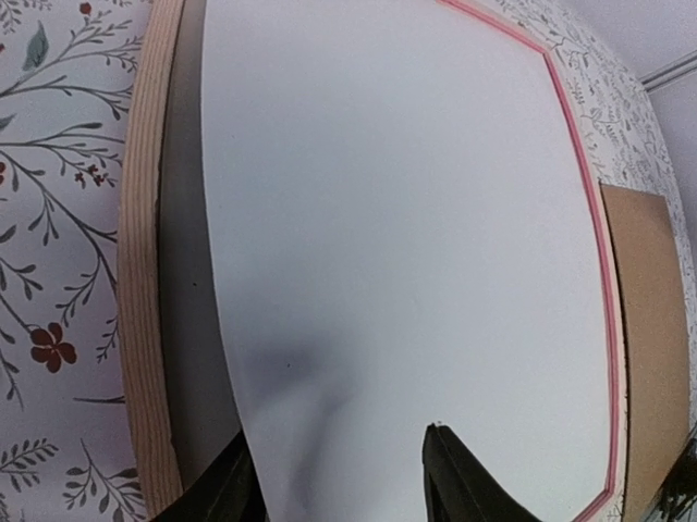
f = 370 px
Roughly how far is the point at 158,325 from the point at 169,114 in the actual scene (cm)? Round it. Spell it out. -> eight centimetres
For my depth test, please say which of the point at 506,451 and the point at 158,325 is the farther object. -> the point at 506,451
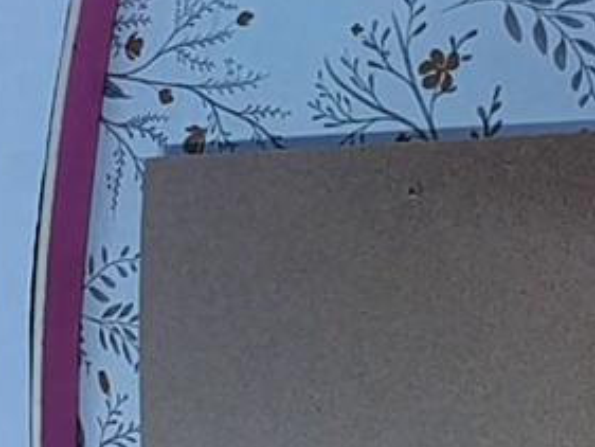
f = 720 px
Roughly how far is the point at 494,58 from the point at 130,426 in the actual scene (cm)? Round it. Spell it out. -> nineteen centimetres
For my depth test, please say which of the point at 547,134 and the point at 130,426 is the farther object. -> the point at 130,426
